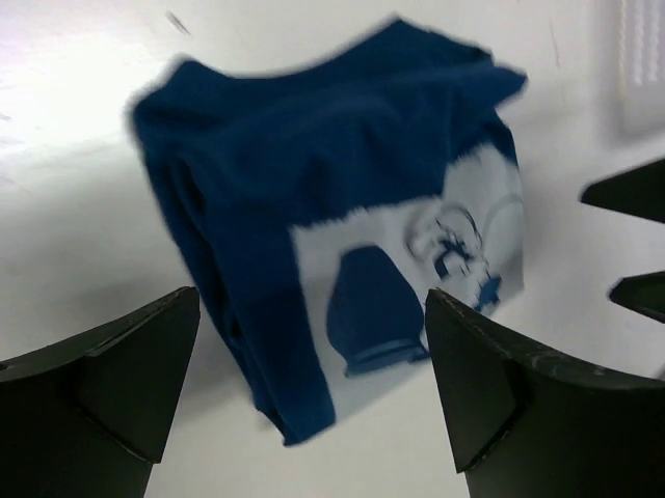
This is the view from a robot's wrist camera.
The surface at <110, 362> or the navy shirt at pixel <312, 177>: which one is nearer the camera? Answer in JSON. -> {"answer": "surface at <110, 362>"}
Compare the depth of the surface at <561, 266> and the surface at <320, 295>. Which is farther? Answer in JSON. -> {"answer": "surface at <561, 266>"}
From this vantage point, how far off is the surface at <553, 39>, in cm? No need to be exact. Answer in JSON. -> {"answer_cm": 34}
